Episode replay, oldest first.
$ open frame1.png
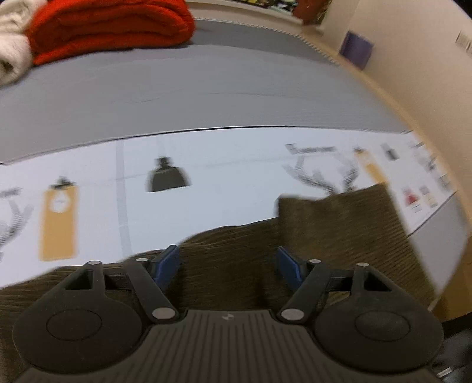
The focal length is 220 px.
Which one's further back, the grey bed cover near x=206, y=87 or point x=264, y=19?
point x=264, y=19
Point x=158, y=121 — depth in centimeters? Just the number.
36.8
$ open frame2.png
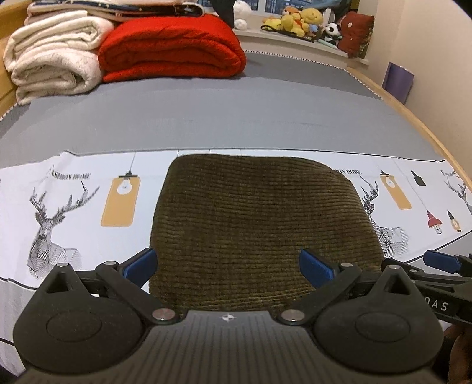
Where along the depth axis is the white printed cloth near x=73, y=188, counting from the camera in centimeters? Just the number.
36.1
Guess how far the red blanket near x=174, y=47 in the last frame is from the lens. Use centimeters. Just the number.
63.4
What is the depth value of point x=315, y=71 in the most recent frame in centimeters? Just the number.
101.5
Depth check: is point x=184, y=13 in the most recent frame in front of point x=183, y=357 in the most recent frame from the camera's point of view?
No
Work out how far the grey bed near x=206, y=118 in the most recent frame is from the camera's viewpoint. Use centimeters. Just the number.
55.5
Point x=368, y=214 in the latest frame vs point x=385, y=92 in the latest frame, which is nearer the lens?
point x=368, y=214 in the latest frame
